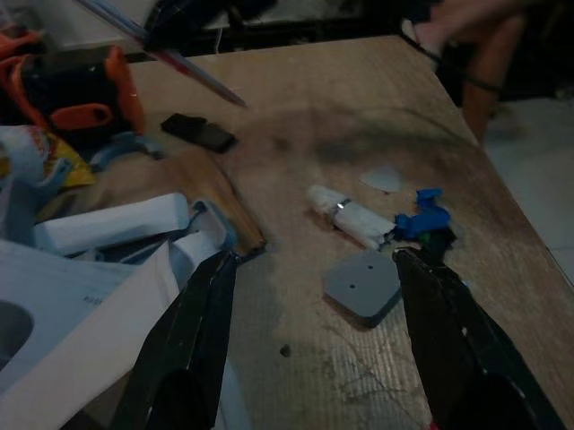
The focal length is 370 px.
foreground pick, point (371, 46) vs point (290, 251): point (290, 251)
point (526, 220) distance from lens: 27 cm
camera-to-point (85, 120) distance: 32 cm
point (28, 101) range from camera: 31 cm
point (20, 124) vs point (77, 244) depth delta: 9 cm
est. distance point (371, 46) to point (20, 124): 41 cm
